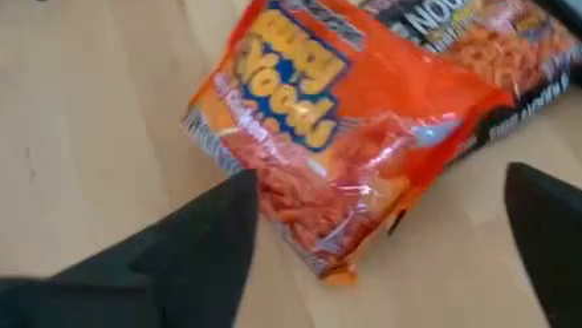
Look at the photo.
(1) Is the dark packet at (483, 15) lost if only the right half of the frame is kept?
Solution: no
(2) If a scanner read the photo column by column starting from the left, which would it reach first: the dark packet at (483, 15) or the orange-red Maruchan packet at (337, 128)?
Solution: the orange-red Maruchan packet
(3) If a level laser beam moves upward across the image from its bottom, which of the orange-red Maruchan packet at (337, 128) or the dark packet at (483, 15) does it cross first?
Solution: the orange-red Maruchan packet
